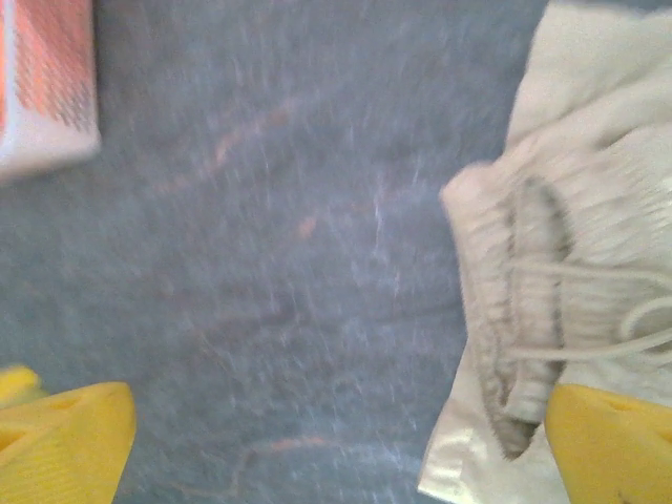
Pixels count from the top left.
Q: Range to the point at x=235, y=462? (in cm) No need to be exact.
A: around 35cm
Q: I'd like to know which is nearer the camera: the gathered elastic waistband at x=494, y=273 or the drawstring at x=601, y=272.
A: the drawstring
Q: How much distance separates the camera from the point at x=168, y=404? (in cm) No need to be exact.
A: around 38cm
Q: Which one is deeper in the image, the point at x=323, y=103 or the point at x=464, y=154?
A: the point at x=323, y=103
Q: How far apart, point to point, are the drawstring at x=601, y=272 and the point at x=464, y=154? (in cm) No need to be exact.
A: around 12cm
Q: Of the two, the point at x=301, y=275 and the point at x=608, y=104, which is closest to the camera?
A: the point at x=608, y=104
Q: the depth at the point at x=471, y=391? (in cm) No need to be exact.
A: around 27cm
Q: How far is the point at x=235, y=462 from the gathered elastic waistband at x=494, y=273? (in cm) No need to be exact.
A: around 27cm
